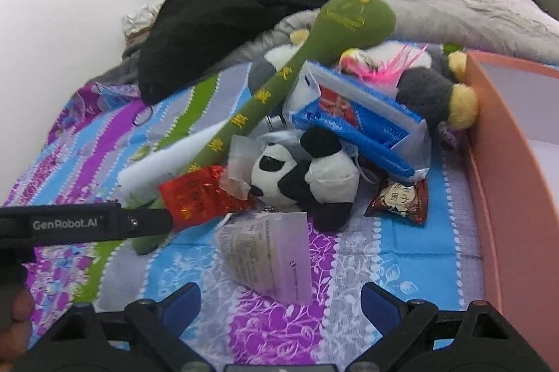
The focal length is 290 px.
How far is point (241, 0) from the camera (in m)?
0.448
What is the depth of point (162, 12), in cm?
55.2
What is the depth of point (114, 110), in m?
0.595
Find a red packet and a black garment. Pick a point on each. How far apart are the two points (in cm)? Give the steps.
Red packet: at (193, 197), depth ≈ 29.1 cm
Black garment: at (208, 17), depth ≈ 45.3 cm
Offset in the image plane ≈ 37.4 cm
Depth offset = 45.3 - 29.1 = 16.2 cm
Straight-line distance = sqrt(offset in the image plane^2 + depth offset^2) = sqrt(37.4^2 + 16.2^2) = 40.8 cm
